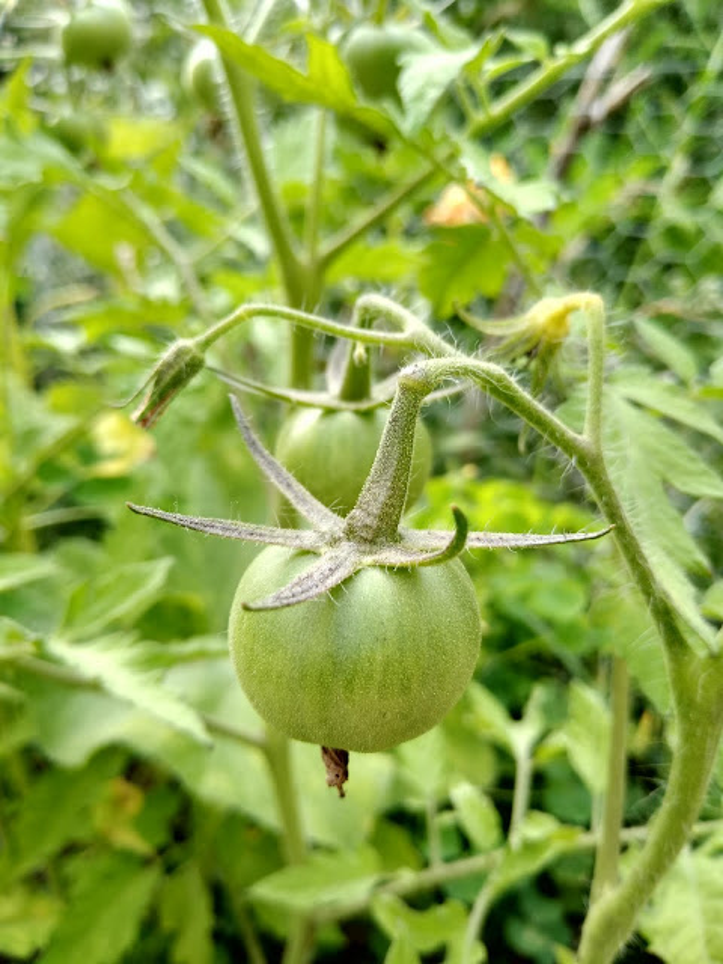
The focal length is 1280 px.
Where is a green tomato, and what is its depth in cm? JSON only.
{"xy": [356, 652], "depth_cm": 15.5}
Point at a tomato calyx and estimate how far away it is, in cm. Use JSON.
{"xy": [359, 526], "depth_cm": 16.6}
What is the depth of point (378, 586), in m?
0.159
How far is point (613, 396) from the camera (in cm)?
20.3
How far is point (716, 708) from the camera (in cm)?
17.5
